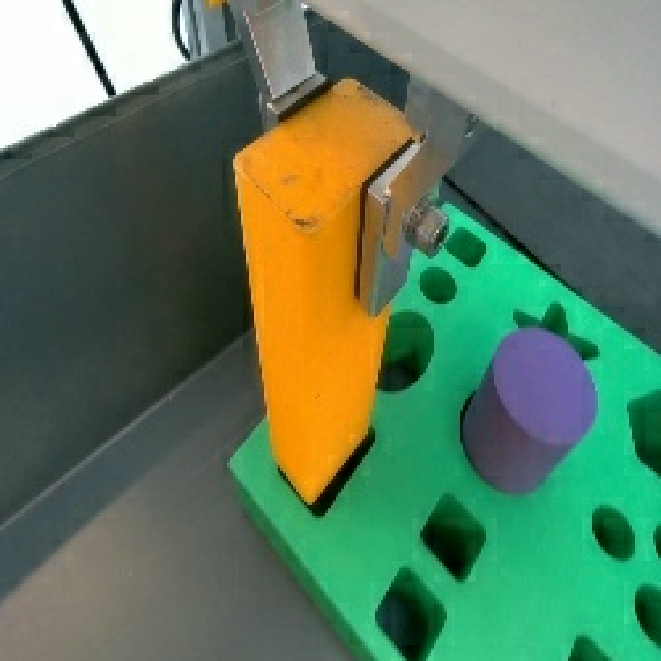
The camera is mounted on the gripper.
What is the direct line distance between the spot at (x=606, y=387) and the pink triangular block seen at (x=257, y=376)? I can't tell, because I don't see any pink triangular block.
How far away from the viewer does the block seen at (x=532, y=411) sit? 0.196 metres
